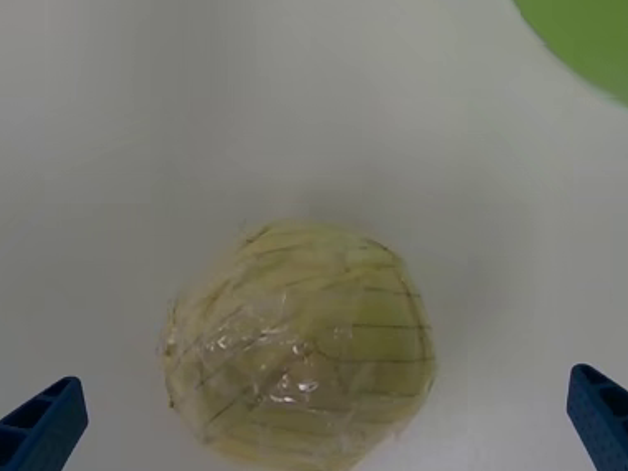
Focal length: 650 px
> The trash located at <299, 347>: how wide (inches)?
about 2.5 in
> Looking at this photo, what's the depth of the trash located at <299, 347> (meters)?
about 0.139 m
